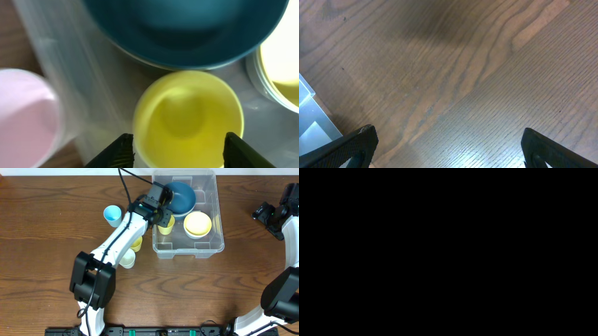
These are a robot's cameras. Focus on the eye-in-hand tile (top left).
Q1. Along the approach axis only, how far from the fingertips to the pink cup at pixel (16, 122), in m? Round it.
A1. Close to 0.07 meters.

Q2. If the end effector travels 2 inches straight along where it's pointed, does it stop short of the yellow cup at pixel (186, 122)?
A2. Yes

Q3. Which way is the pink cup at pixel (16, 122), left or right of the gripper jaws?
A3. I'm going with left.

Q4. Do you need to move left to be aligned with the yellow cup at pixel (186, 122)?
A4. No

